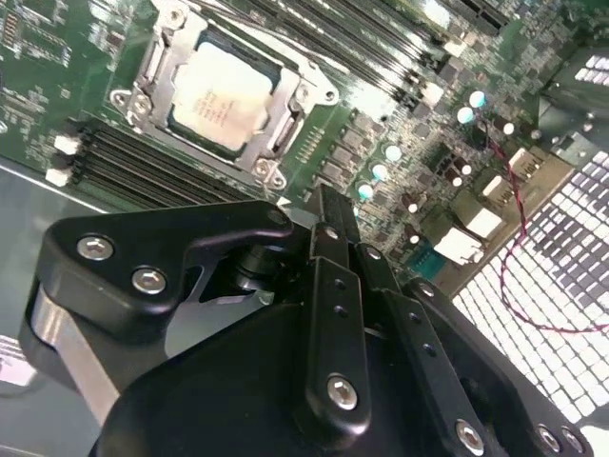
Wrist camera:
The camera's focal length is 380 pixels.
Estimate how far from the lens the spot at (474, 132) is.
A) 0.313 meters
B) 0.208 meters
B) 0.208 meters
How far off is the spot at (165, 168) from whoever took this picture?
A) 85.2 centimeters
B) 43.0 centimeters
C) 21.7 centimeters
C) 21.7 centimeters
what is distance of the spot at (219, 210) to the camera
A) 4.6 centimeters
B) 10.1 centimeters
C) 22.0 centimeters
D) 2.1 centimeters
B) 10.1 centimeters
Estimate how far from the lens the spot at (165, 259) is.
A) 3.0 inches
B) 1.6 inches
A) 3.0 inches
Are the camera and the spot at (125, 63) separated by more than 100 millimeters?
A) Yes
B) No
A) Yes
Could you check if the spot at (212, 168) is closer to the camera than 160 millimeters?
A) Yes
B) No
B) No
